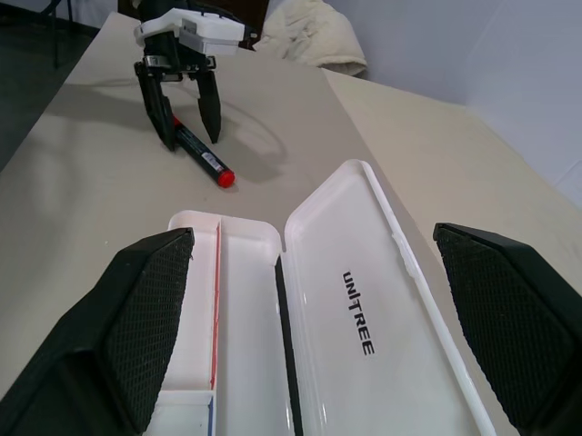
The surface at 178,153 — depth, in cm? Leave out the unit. 36.8
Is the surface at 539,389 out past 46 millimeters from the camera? Yes.
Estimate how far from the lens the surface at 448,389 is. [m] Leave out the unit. 0.148
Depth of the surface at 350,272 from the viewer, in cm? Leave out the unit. 22.4
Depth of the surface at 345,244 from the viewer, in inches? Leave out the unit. 9.3
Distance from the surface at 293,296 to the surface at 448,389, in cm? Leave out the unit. 13.5
